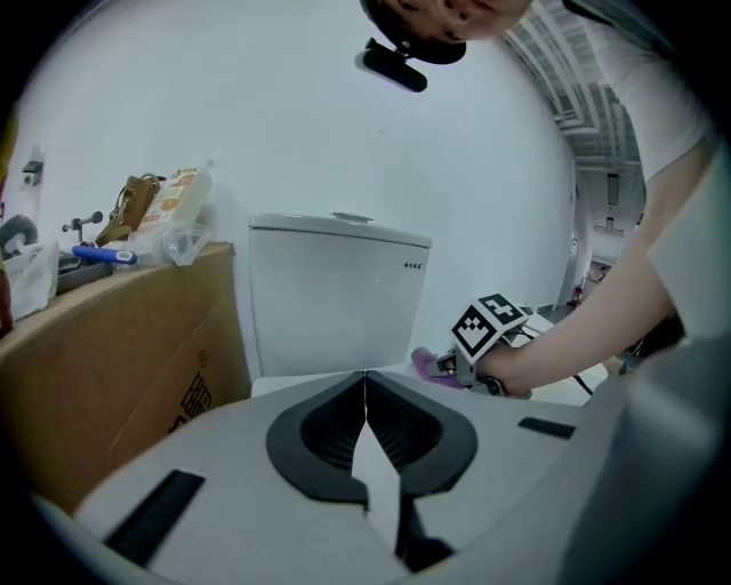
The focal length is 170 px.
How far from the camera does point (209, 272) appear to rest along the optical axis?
0.903 ft

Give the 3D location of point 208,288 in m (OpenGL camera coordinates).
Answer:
(-0.314, 0.006, -0.275)

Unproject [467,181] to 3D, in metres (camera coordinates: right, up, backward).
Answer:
(0.420, 0.455, -0.578)

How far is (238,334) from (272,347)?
0.781 ft

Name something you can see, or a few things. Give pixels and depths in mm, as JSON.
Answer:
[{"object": "lid", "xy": [270, 385], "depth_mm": 258}, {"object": "cloth", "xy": [428, 363], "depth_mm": 317}, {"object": "tank", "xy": [338, 296], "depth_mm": 311}]

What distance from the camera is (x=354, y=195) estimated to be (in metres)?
0.469

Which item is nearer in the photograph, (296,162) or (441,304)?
(296,162)

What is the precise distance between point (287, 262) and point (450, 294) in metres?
0.678

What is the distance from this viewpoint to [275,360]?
0.308m

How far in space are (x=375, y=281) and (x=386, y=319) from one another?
0.092m

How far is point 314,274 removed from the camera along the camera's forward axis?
28.5cm

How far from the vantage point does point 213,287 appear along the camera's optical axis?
0.296m

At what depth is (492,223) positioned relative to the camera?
27.21 inches

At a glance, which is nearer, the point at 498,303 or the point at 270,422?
the point at 270,422

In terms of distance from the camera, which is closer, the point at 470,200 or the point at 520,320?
the point at 520,320

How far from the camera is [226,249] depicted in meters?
0.352

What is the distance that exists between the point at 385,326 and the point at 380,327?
0.011 m

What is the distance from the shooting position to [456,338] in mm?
228
